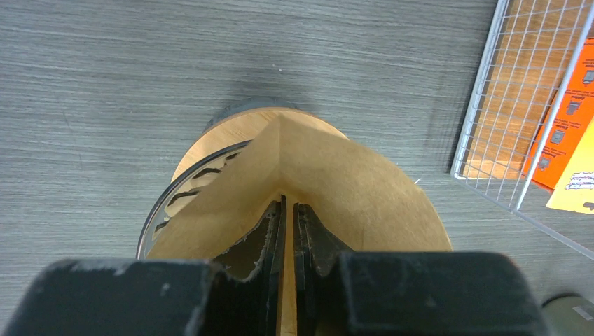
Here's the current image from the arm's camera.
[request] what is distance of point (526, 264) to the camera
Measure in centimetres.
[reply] 38.4 centimetres from the camera.
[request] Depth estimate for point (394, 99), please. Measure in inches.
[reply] The depth is 10.8 inches.
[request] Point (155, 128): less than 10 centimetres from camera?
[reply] No
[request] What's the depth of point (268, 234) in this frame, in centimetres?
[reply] I'd estimate 9.6 centimetres.
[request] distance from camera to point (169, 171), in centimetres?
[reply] The camera is 26.6 centimetres from point (169, 171).
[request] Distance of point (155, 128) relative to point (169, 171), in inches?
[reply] 1.6 inches or so.
